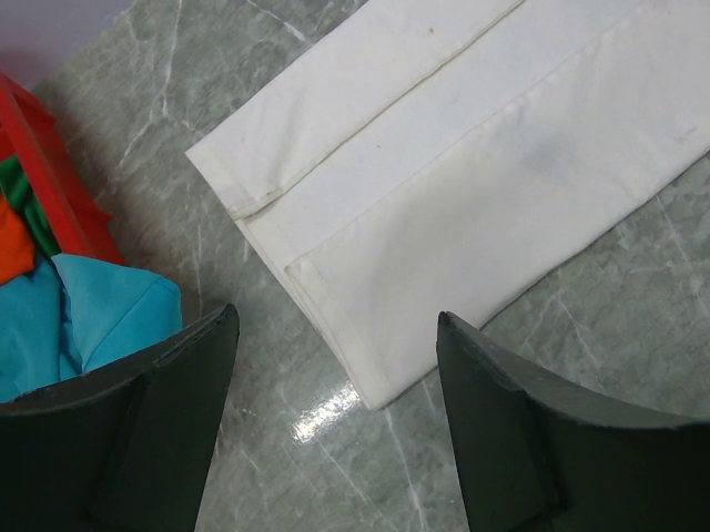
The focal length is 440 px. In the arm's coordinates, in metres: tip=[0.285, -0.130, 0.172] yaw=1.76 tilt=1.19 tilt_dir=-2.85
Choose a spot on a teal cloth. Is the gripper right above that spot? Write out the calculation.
Teal cloth: pixel (58, 305)
Going straight down, the gripper lands at: (405, 359)
Gap right in the image ≈ -0.276 m
Gap up in the image ≈ 0.044 m
Image right, in the arm's axes = (cos(yaw), sin(yaw)) = (cos(1.76), sin(1.76)) = (-0.188, 0.982)
Image up, in the arm's axes = (-sin(yaw), cos(yaw)) = (-0.982, -0.188)
Move = gap right × image right + gap up × image up = -0.276 × (-0.188, 0.982) + 0.044 × (-0.982, -0.188) = (0.009, -0.279) m
New position = tip + move = (0.285, -0.130) + (0.009, -0.279) = (0.294, -0.409) m
Distance to move = √(0.009² + (-0.279)²) = 0.279 m
Lined up (within 0.02 m)? 0.279 ≥ 0.02, so no
